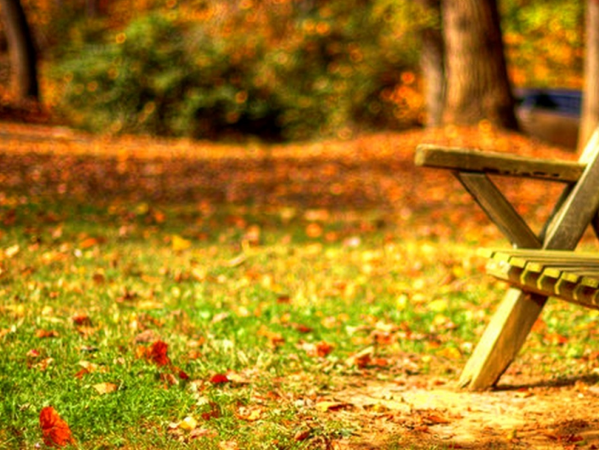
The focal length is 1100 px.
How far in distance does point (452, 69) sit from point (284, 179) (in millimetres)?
3208

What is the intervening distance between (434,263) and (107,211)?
282 centimetres

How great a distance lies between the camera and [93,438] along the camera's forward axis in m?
3.57

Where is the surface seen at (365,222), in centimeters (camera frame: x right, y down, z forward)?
(51, -2, 851)

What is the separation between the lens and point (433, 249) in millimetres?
7359

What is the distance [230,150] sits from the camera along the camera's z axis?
45.1 feet

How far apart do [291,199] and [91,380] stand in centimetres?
552

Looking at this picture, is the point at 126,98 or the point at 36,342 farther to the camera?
the point at 126,98

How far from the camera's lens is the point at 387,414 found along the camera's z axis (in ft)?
13.1

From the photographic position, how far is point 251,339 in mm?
4851

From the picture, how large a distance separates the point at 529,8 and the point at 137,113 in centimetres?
935

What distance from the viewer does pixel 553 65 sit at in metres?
23.1

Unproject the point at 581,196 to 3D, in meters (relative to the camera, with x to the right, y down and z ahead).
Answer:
(1.13, -0.11, 4.36)

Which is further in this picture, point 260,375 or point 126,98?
point 126,98

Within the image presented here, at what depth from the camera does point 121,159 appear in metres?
11.7

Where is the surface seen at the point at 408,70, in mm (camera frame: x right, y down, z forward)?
(1553, -2190, 15620)

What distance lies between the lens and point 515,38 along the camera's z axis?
22908mm

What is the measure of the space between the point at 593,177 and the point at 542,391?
2.91 feet

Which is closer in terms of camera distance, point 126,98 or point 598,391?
point 598,391

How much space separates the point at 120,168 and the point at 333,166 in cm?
219

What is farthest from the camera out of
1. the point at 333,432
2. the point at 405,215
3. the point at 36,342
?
the point at 405,215

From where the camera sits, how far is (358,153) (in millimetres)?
12403

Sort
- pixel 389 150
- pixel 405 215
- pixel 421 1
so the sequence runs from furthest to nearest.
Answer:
pixel 421 1, pixel 389 150, pixel 405 215
